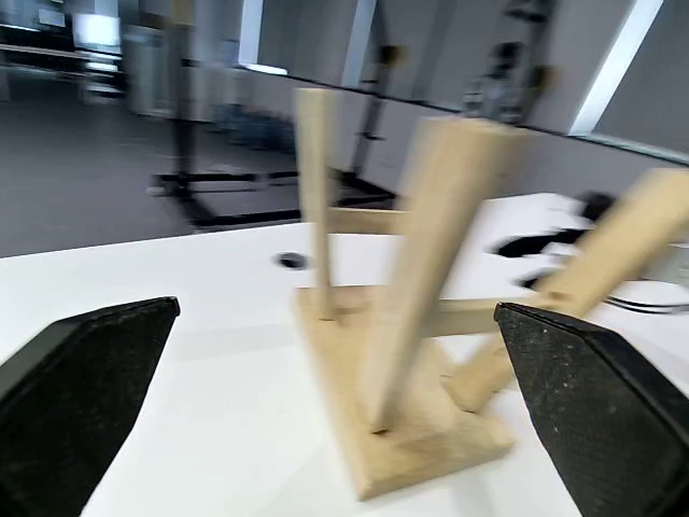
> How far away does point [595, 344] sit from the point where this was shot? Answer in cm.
6.3 cm.
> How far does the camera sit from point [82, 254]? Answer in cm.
42.1 cm.
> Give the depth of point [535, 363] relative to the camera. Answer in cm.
7.9 cm.
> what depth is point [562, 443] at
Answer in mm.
68 mm.
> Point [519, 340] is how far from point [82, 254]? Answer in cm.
51.2 cm.
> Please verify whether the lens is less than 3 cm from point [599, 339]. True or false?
False.
